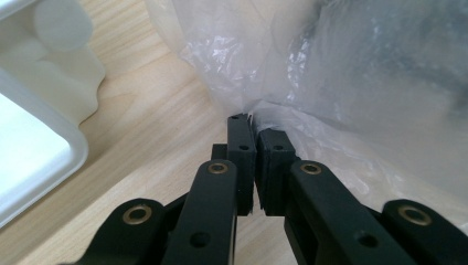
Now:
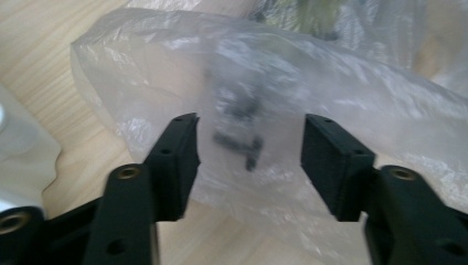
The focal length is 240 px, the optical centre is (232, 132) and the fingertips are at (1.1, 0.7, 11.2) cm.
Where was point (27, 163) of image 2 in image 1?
[68, 76]
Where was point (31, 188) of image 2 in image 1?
[70, 114]
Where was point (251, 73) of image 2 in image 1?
out of view
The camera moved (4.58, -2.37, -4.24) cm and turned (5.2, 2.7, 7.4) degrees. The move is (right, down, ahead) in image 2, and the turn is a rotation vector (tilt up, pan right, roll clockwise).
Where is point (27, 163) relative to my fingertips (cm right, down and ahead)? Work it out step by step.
In image 1: (68, 76)
Lens distortion: small
Corrected for the turn = (68, 76) rotated by (-5.2, -2.7, -7.4) degrees = (49, 120)
Disparity in y = 120 − 163 = -43 px
Pixels from centre = 120 − 132 = -12 px
Depth = (focal length × move down − pixels from centre × move ahead) ÷ disparity = (240 × (-2.37) − (-12) × (-4.24)) ÷ (-43) = (-568.8 − 50.88) ÷ (-43) = -619.68 ÷ (-43) = 14.4 cm
Right of the camera ≈ -12.5 cm
Down from the camera ≈ 1.9 cm
Offset = (right, down, depth) − fingertips = (-12.5, 1.9, 14.4) − (1.1, 0.7, 11.2) = (-13.6, 1.2, 3.2) cm
Between the fingers? no
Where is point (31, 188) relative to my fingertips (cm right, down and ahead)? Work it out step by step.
In image 1: (70, 114)
Lens distortion: small
Corrected for the turn = (70, 114) rotated by (-5.2, -2.7, -7.4) degrees = (53, 158)
Disparity in y = 158 − 188 = -30 px
Pixels from centre = 158 − 132 = 26 px
Depth = (focal length × move down − pixels from centre × move ahead) ÷ disparity = (240 × (-2.37) − 26 × (-4.24)) ÷ (-30) = (-568.8 − (-110.24)) ÷ (-30) = -458.56 ÷ (-30) = 15.3 cm
Right of the camera ≈ -13.0 cm
Down from the camera ≈ 3.6 cm
Offset = (right, down, depth) − fingertips = (-13.0, 3.6, 15.3) − (1.1, 0.7, 11.2) = (-14.1, 2.9, 4.1) cm
Between the fingers? no
